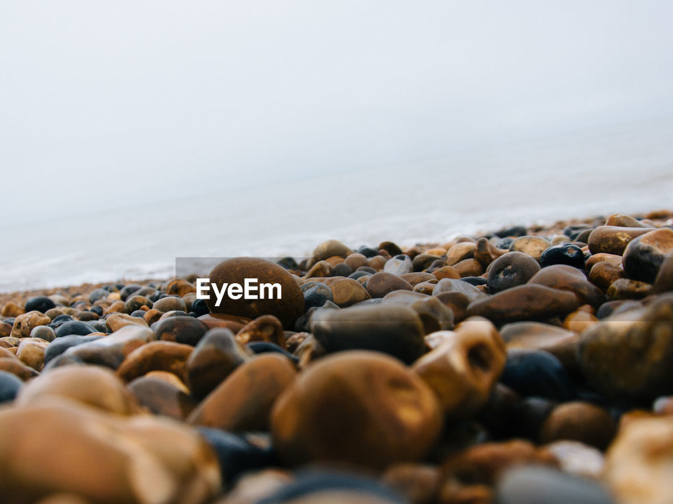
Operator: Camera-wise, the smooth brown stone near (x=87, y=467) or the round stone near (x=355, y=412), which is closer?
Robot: smooth brown stone
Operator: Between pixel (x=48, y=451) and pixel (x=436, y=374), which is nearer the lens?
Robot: pixel (x=48, y=451)
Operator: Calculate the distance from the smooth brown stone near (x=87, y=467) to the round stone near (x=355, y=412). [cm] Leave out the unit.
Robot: 7.7
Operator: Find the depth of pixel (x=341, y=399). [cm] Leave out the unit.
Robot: 18.5
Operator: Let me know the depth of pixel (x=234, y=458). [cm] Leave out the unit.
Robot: 19.3
